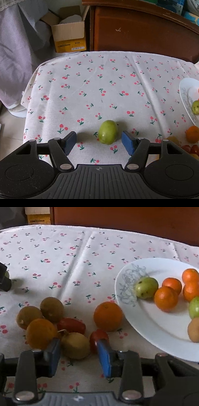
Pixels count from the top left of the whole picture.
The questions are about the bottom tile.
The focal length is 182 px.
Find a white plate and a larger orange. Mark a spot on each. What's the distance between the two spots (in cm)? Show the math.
White plate: pixel (165, 343), depth: about 17.1 cm
Larger orange: pixel (108, 316), depth: about 18.9 cm
Difference in the image plane: about 6.7 cm
Depth difference = 18.9 - 17.1 = 1.8 cm
Straight-line distance = sqrt(difference in the image plane^2 + depth difference^2) = sqrt(6.7^2 + 1.8^2) = 6.9 cm
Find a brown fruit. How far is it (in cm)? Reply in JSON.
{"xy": [75, 346], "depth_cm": 16.2}
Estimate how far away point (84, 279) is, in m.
0.267
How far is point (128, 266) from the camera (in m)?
0.269
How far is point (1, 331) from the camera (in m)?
0.196
